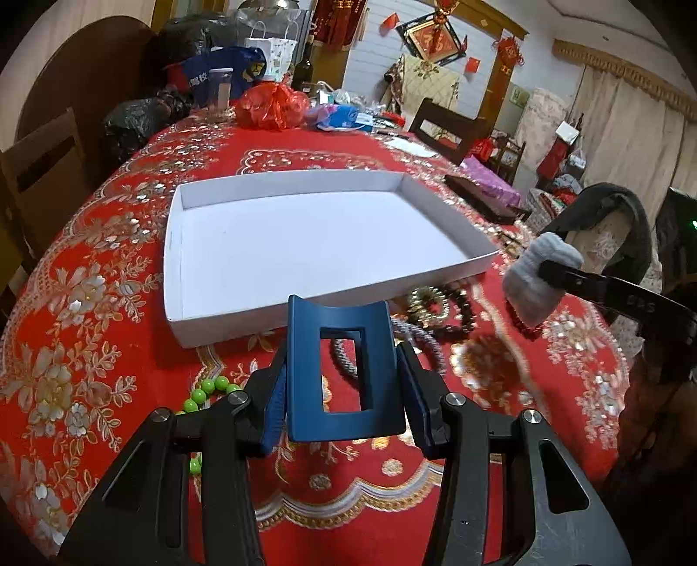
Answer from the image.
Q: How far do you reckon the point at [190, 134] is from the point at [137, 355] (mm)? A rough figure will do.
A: 630
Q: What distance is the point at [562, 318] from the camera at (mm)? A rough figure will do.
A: 272
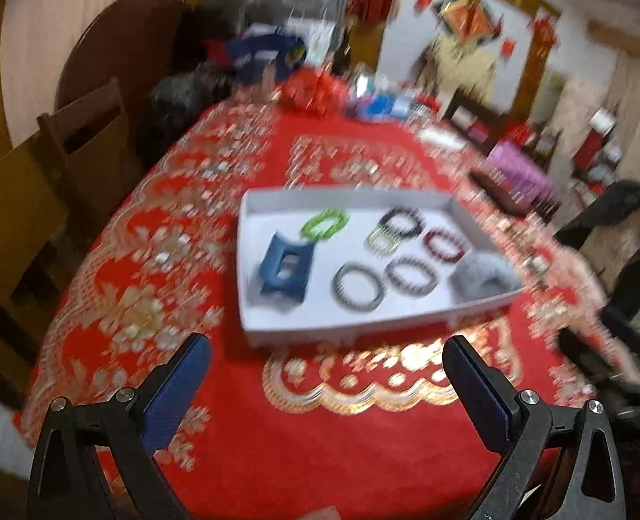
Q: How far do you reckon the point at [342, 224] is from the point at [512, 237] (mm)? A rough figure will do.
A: 326
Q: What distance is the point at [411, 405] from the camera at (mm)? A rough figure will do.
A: 210
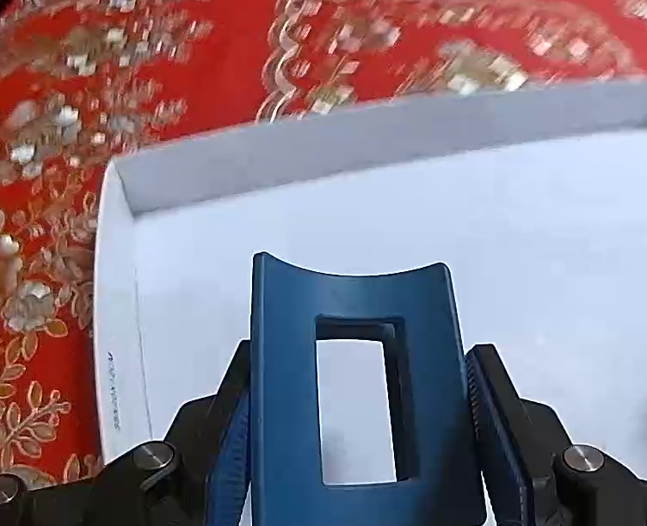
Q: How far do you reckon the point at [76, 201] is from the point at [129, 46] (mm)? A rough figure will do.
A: 157
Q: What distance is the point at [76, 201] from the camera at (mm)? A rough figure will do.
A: 249
